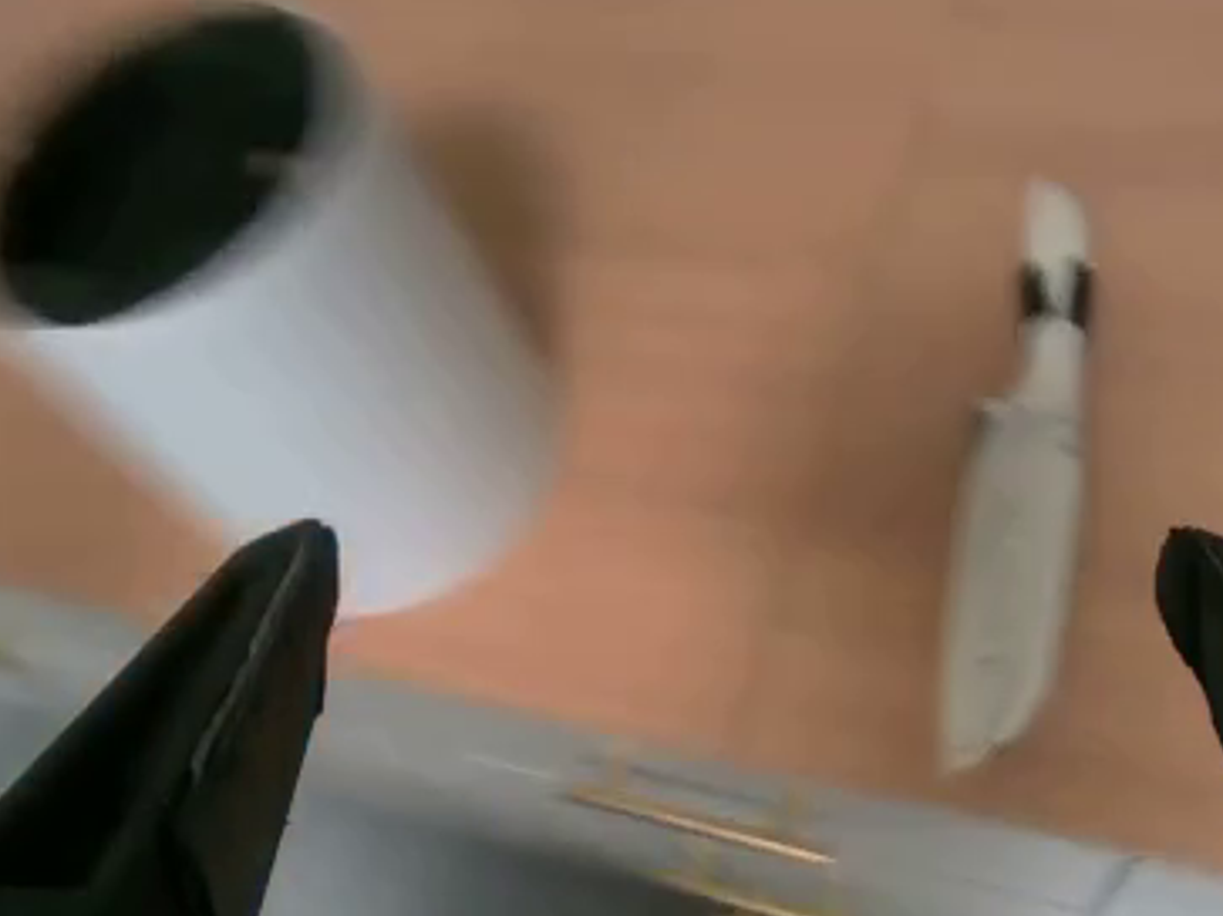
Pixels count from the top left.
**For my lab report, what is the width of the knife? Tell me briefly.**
Around 50 millimeters, I'd say.

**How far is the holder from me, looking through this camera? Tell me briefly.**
It's 339 millimeters away.

